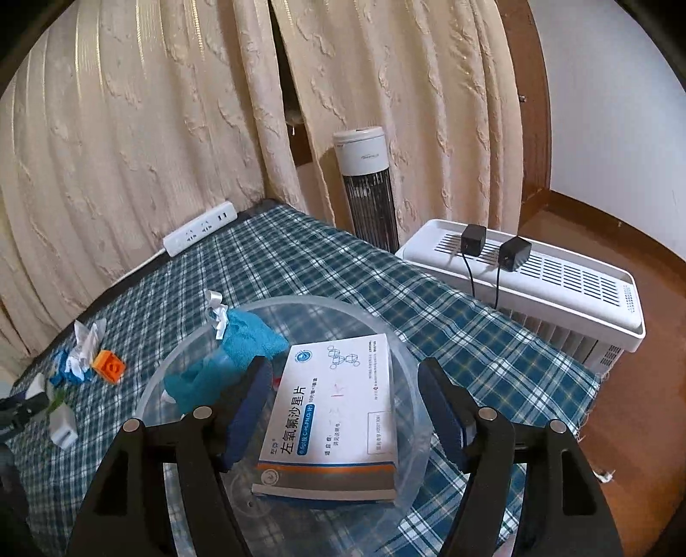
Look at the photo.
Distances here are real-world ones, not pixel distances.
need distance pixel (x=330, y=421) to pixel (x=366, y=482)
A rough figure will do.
4 cm

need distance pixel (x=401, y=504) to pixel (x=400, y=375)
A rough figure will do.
8 cm

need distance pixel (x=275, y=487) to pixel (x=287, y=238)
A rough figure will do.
36 cm

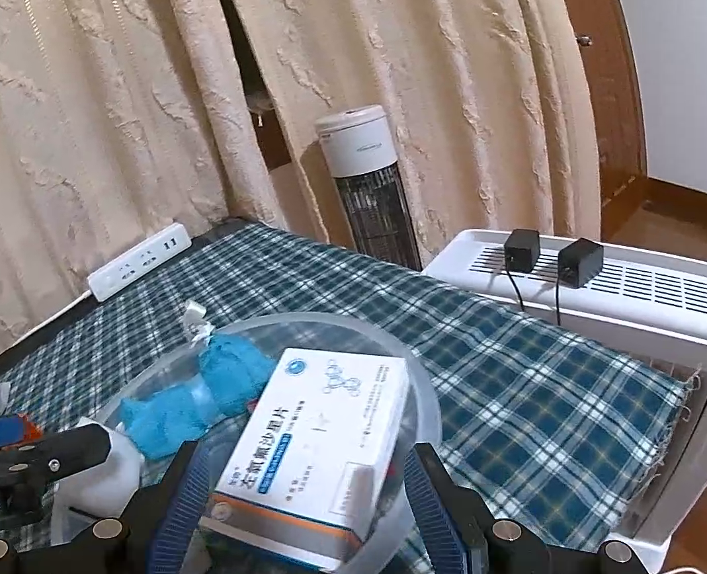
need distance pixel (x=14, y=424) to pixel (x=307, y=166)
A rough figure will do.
60 cm

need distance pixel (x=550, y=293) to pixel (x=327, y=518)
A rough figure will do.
44 cm

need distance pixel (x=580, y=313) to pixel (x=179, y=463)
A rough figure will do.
48 cm

